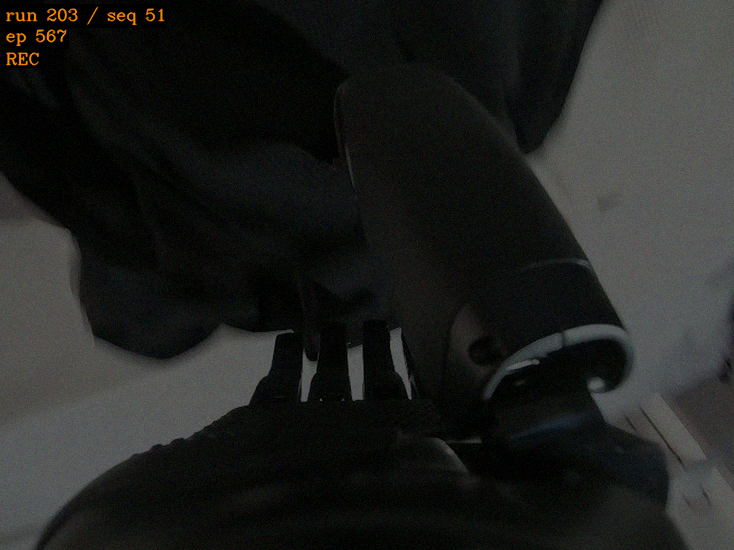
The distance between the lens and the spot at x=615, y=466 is 5 cm.
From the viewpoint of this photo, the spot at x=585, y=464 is 5 cm away.
